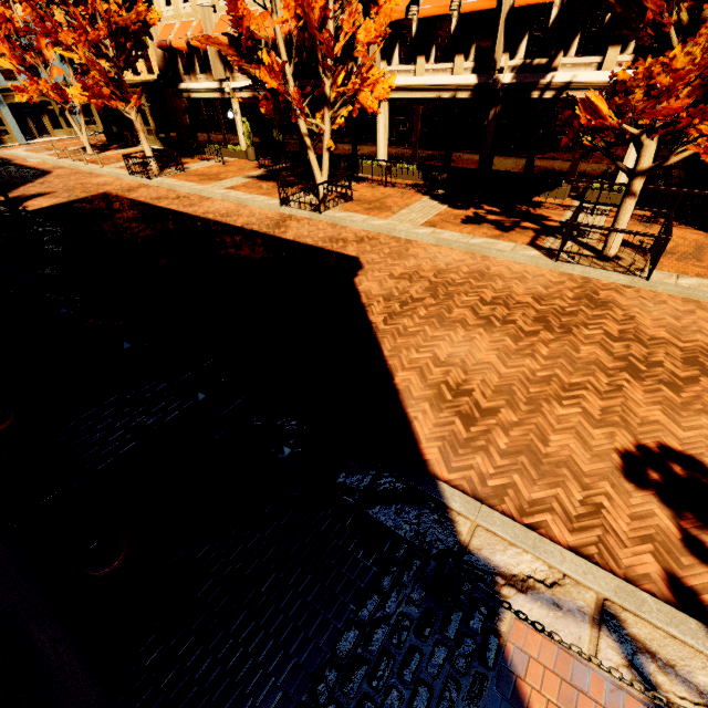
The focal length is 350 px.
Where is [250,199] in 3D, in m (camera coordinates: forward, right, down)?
(14.63, -4.28, -6.38)

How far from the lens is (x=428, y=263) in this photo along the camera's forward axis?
381 inches

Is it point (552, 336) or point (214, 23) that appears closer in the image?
point (552, 336)

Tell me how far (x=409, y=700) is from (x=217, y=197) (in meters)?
17.1

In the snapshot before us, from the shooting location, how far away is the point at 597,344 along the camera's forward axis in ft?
22.0

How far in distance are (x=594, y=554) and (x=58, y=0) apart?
24.1m

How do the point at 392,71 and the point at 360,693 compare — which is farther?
the point at 392,71

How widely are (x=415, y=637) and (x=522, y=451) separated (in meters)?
2.74

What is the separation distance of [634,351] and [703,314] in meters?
2.36

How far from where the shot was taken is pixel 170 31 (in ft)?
65.1

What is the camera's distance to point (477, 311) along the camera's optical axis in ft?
25.4

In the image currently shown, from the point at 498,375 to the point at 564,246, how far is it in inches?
233

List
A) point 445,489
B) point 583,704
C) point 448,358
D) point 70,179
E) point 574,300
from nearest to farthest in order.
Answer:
point 583,704, point 445,489, point 448,358, point 574,300, point 70,179

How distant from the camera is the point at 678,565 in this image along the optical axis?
3.76 metres

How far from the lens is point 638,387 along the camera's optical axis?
5793mm

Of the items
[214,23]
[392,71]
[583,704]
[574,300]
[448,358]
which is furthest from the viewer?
[214,23]

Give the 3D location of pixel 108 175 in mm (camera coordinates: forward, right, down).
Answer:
(19969, -13822, -10078)

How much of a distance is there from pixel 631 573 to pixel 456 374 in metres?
3.34

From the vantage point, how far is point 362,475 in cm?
457

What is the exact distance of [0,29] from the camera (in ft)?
61.7

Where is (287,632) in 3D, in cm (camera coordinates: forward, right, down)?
(334, -63, 263)

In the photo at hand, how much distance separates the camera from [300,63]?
56.2ft

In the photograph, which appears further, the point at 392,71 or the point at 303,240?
the point at 392,71
